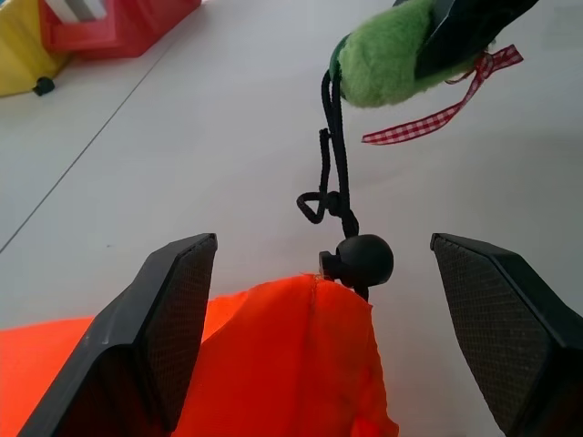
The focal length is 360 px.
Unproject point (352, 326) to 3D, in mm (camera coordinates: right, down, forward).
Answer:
(16, 28, 93)

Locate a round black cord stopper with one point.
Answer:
(362, 259)

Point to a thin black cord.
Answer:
[332,145]

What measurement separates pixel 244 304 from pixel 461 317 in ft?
0.187

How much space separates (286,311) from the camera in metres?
0.097

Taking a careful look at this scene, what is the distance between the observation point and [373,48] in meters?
0.109

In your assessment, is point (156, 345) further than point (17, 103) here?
No

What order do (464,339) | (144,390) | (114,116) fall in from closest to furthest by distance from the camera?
(144,390) < (464,339) < (114,116)

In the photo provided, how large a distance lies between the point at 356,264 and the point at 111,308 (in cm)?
5.8

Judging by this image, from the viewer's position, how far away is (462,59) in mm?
119

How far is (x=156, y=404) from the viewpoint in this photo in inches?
2.51

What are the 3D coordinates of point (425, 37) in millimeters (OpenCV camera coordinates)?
(43, -57, 112)

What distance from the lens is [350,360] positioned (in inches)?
3.61

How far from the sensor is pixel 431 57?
11.5cm

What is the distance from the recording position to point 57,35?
398 millimetres

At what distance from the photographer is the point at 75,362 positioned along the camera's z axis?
0.185 feet

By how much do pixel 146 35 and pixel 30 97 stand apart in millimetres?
145

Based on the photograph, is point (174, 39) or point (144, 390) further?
point (174, 39)
